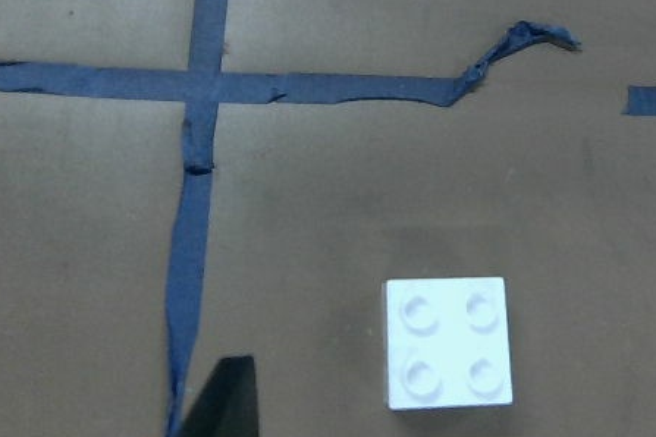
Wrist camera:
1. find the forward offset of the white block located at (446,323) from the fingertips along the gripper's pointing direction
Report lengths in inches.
0.8 inches
